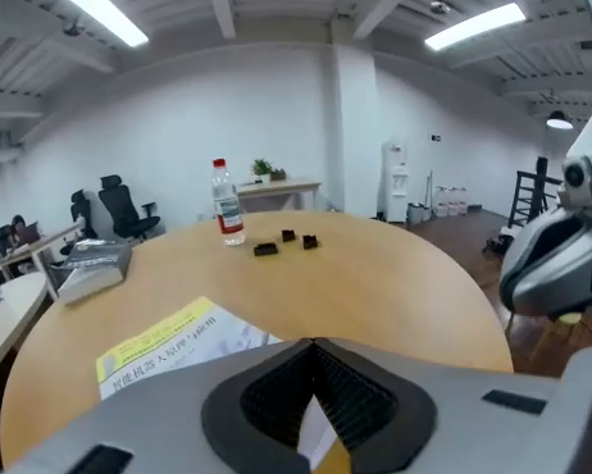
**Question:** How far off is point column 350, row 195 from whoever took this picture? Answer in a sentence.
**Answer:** The camera sees point column 350, row 195 at a depth of 2.70 meters.

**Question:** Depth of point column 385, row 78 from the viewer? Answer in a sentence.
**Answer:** The estimated depth of point column 385, row 78 from the camera is 2.26 meters.

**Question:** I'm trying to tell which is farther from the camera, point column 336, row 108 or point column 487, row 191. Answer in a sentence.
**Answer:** Between point column 336, row 108 and point column 487, row 191, the greater distance from the camera belongs to point column 487, row 191.

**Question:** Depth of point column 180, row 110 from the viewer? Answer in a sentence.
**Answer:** The camera sees point column 180, row 110 at a depth of 2.12 meters.

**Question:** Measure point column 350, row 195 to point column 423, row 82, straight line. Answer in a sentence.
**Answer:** distance from point column 350, row 195 to point column 423, row 82 is roughly 2.36 meters

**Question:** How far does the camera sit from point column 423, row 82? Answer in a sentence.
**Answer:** Point column 423, row 82 lies at roughly 2.31 meters from the camera.

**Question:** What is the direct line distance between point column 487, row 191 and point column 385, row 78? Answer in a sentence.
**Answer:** A straight line from point column 487, row 191 to point column 385, row 78 would be 3.45 meters long.

